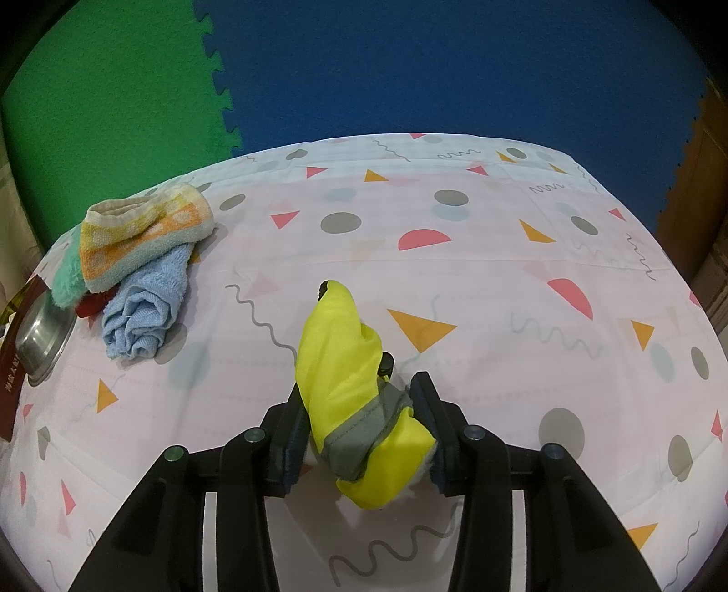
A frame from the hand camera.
Which is closest to the camera between point (270, 491) and point (509, 267)? -> point (270, 491)
Looking at this photo, what's the depth of point (347, 525)? A rough figure will do. Say it as you would aloud. -> nine centimetres
What distance separates point (327, 504) from the camera? A rough figure will do. Say it as you would aloud. -> nine centimetres
Please verify whether the lens is less than 70 centimetres from point (281, 155). Answer yes or no. -> yes
What's the z-distance of point (326, 531) from the camera? A rough figure will do. Say it as you would aloud. -> nine centimetres
Point (415, 366) is how far from the camera? A rough figure will do. Say it as you would aloud. -> thirteen centimetres
How far would I have to move to get from point (327, 504) to point (270, 491) in a straight line? A rough figure will do. Say it as you would aloud. -> four centimetres
